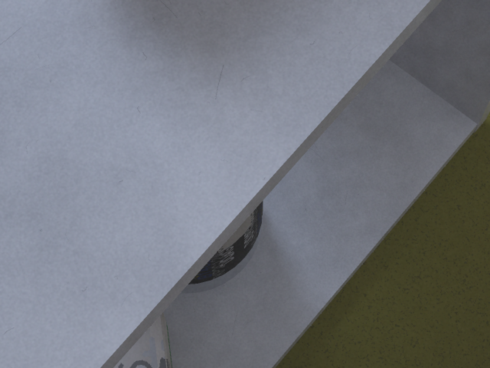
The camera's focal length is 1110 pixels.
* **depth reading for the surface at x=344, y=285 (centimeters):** 51
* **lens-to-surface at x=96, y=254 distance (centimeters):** 25
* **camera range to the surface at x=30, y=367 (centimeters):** 24
